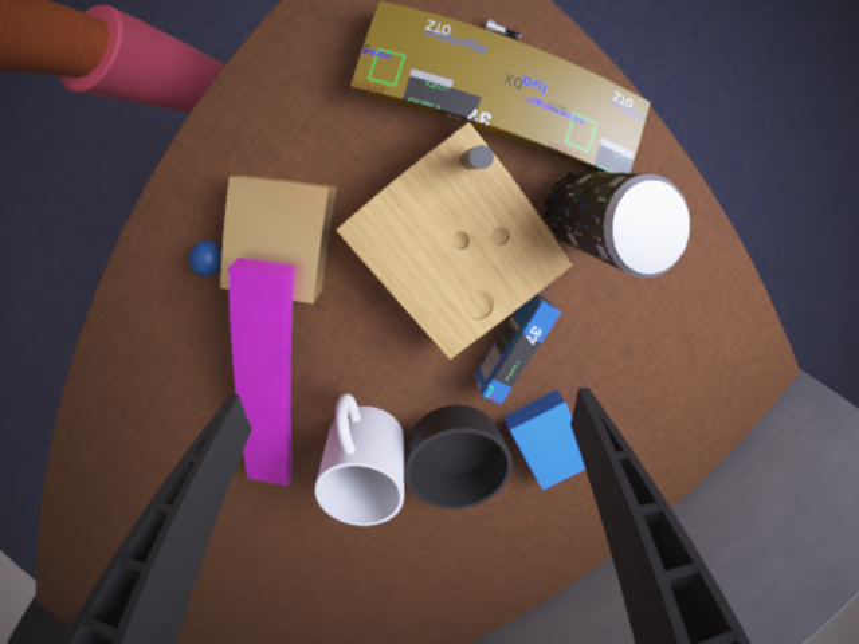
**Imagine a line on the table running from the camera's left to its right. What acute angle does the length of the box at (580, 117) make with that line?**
approximately 16 deg

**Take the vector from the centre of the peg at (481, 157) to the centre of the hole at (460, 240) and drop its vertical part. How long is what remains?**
approximately 59 mm

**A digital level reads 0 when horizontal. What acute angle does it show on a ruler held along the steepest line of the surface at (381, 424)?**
approximately 90 deg

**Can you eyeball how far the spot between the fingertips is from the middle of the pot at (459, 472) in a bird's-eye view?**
approximately 197 mm

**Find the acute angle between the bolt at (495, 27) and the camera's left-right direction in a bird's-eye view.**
approximately 15 deg

